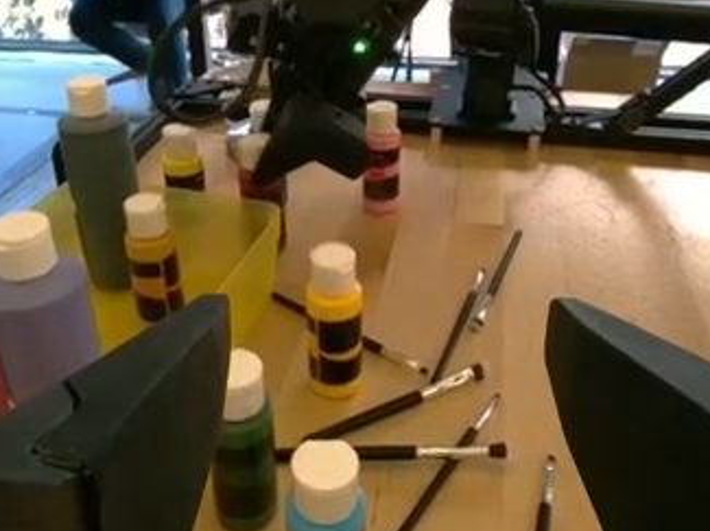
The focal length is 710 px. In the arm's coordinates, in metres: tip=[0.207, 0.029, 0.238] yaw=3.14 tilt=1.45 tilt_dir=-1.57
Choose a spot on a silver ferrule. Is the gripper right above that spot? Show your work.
Silver ferrule: at (462, 379)
Spot straight below the gripper: below the image
Offset right in the image ~ 0.084 m
Offset up in the image ~ 0.267 m
Image right, in the arm's axes = (cos(yaw), sin(yaw)) = (cos(3.14), sin(3.14)) = (-1.000, 0.002)
Image up, in the arm's axes = (-sin(yaw), cos(yaw)) = (-0.002, -1.000)
Move = offset right * image right + offset up * image up = 0.084 * (-1.000, 0.002) + 0.267 * (-0.002, -1.000) = (-0.085, -0.267) m
Target = tip + move = (0.207, 0.029) + (-0.085, -0.267) = (0.122, -0.238) m
Distance to move = sqrt((-0.085)**2 + (-0.267)**2) = 0.280 m
Lined up (within 0.02 m)? 0.280 >= 0.02, so no
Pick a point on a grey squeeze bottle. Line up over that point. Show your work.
Grey squeeze bottle: at (92, 130)
Spot straight below the gripper: below the image
Offset right in the image ~ -0.169 m
Offset up in the image ~ 0.371 m
Image right, in the arm's axes = (cos(yaw), sin(yaw)) = (cos(3.14), sin(3.14)) = (-1.000, 0.002)
Image up, in the arm's axes = (-sin(yaw), cos(yaw)) = (-0.002, -1.000)
Move = offset right * image right + offset up * image up = -0.169 * (-1.000, 0.002) + 0.371 * (-0.002, -1.000) = (0.168, -0.371) m
Target = tip + move = (0.207, 0.029) + (0.168, -0.371) = (0.375, -0.342) m
Distance to move = sqrt(0.168**2 + (-0.371)**2) = 0.407 m
Already lined up (within 0.02 m)? 0.407 >= 0.02, so no
